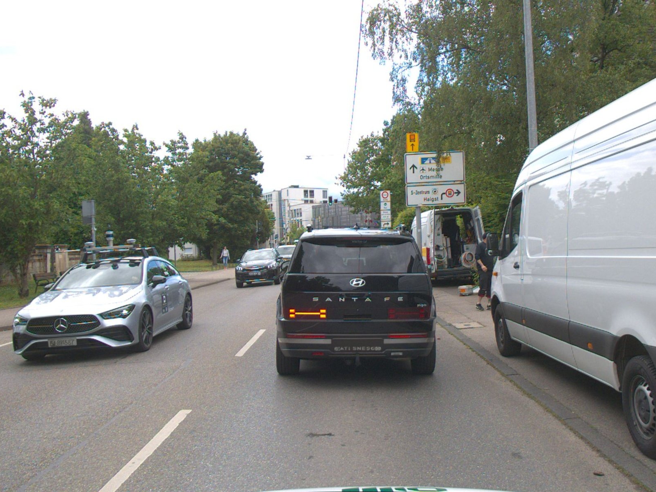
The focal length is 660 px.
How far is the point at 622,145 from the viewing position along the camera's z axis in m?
5.09

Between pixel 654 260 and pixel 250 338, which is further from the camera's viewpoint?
pixel 250 338

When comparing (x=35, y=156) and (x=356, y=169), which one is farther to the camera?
(x=356, y=169)

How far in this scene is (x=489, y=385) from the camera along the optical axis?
7288 millimetres

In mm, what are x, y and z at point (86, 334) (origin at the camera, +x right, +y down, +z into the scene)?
(-3542, 1246, 9928)

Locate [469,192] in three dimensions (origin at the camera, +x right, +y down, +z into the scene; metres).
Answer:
(5.17, -1.86, 23.95)

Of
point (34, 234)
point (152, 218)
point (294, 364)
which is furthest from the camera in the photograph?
point (152, 218)

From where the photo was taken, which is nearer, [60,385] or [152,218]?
[60,385]

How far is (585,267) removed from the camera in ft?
18.9

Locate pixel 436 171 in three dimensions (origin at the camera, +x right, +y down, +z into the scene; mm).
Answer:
(3658, -2377, 22097)

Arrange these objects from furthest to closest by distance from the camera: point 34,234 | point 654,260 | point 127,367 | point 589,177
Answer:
point 34,234
point 127,367
point 589,177
point 654,260

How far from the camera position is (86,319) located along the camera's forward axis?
10.0 meters

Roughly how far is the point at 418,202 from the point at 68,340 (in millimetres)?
14331

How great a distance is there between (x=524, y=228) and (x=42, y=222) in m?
17.5

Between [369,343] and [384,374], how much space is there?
94 cm

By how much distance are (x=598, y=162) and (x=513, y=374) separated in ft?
10.1

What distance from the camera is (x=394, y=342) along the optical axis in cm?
700

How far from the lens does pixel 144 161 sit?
107ft

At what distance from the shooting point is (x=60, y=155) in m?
21.5

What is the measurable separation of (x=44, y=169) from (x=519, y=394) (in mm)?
18306

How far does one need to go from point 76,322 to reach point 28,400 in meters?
2.79

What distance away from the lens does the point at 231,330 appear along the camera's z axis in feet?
40.1

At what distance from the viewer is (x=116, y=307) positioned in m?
10.0
